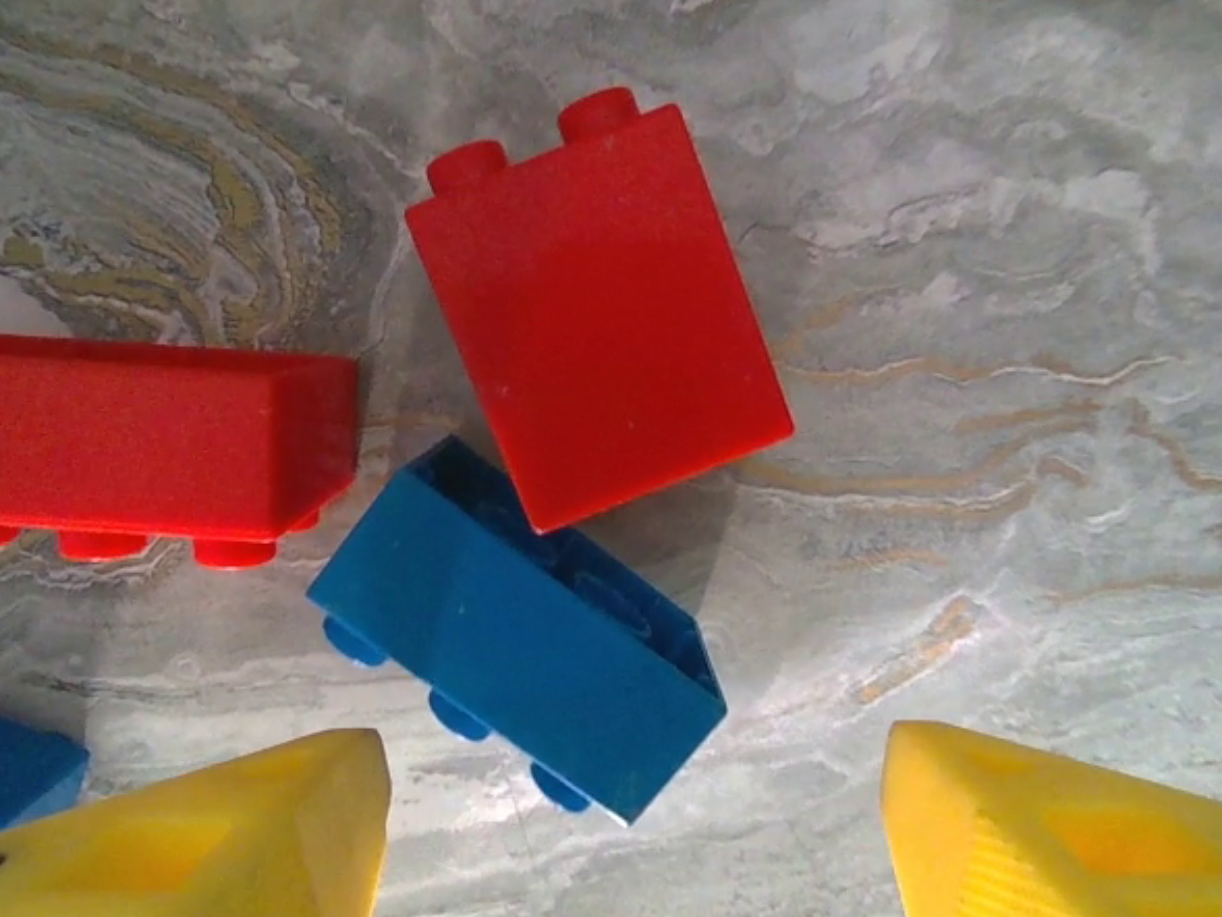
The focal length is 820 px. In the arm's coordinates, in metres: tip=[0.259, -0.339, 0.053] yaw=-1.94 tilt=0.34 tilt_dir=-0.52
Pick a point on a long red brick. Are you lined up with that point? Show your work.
Long red brick: pixel (133, 445)
Where the gripper would land: (630, 756)
Offset right in the image ≈ -0.054 m
Offset up in the image ≈ 0.038 m
Image right, in the arm's axes = (cos(yaw), sin(yaw)) = (cos(-1.94), sin(-1.94)) = (-0.361, -0.933)
Image up, in the arm's axes = (-sin(yaw), cos(yaw)) = (0.933, -0.361)
Move = offset right × image right + offset up × image up = -0.054 × (-0.361, -0.933) + 0.038 × (0.933, -0.361) = (0.055, 0.037) m
New position = tip + move = (0.259, -0.339) + (0.055, 0.037) = (0.314, -0.302) m
Length of the move = √(0.055² + 0.037²) = 0.066 m
Lined up (within 0.02 m)? 0.066 ≥ 0.02, so no
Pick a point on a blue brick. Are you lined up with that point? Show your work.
Blue brick: pixel (528, 650)
Where the gripper would land: (630, 756)
Offset right in the image ≈ -0.012 m
Offset up in the image ≈ 0.014 m
Image right, in the arm's axes = (cos(yaw), sin(yaw)) = (cos(-1.94), sin(-1.94)) = (-0.361, -0.933)
Image up, in the arm's axes = (-sin(yaw), cos(yaw)) = (0.933, -0.361)
Move = offset right × image right + offset up × image up = -0.012 × (-0.361, -0.933) + 0.014 × (0.933, -0.361) = (0.017, 0.006) m
New position = tip + move = (0.259, -0.339) + (0.017, 0.006) = (0.276, -0.333) m
Length of the move = √(0.017² + 0.006²) = 0.018 m
Lined up (within 0.02 m)? 0.018 < 0.02, so yes
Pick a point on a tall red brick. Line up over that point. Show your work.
Tall red brick: pixel (592, 339)
Where the gripper would land: (630, 756)
Offset right in the image ≈ -0.004 m
Offset up in the image ≈ 0.049 m
Image right, in the arm's axes = (cos(yaw), sin(yaw)) = (cos(-1.94), sin(-1.94)) = (-0.361, -0.933)
Image up, in the arm's axes = (-sin(yaw), cos(yaw)) = (0.933, -0.361)
Move = offset right × image right + offset up × image up = -0.004 × (-0.361, -0.933) + 0.049 × (0.933, -0.361) = (0.047, -0.014) m
New position = tip + move = (0.259, -0.339) + (0.047, -0.014) = (0.306, -0.353) m
Length of the move = √(0.047² + (-0.014)²) = 0.049 m
Already lined up (within 0.02 m)? 0.049 ≥ 0.02, so no
